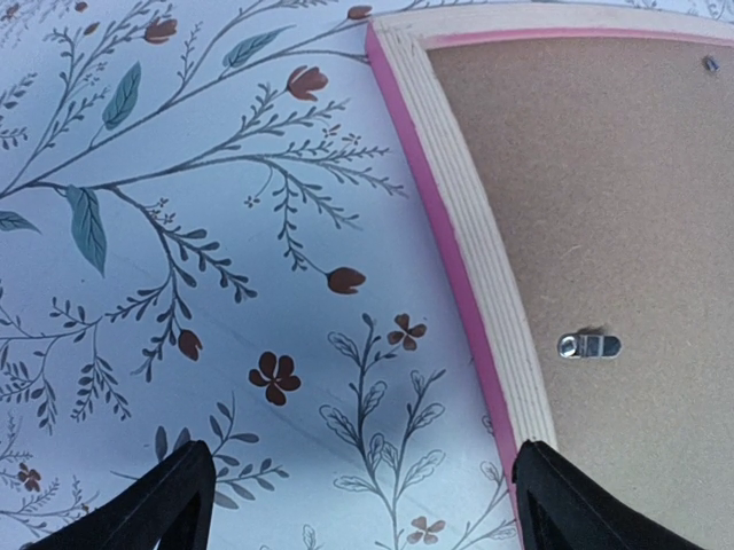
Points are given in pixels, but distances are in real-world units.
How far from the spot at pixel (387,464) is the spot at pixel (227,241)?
Best guess: 9.3cm.
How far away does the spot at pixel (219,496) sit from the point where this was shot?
Looks like 11.6cm.
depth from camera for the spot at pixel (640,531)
It's roughly 4.7cm from the lens.
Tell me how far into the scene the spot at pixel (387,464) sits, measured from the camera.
12.2cm, roughly.
